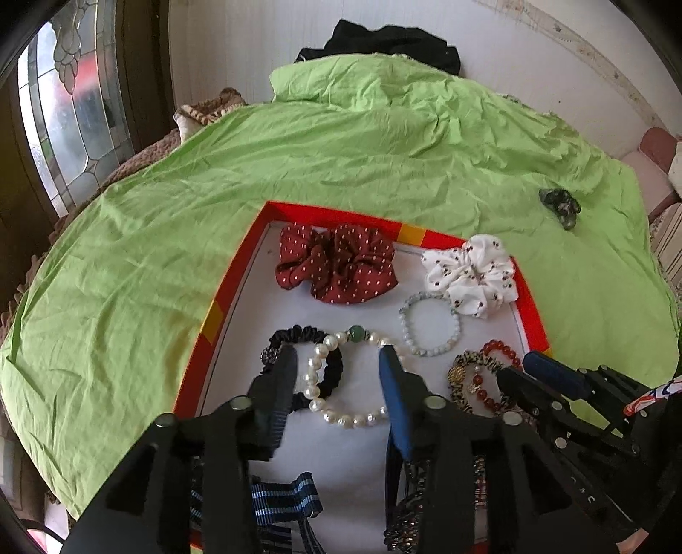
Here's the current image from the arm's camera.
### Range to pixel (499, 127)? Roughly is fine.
Roughly 41 cm.

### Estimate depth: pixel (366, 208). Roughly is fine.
I'd say 29 cm.

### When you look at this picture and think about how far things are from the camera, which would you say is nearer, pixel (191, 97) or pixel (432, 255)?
Pixel (432, 255) is closest.

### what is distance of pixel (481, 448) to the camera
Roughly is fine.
Roughly 6 cm from the viewpoint.

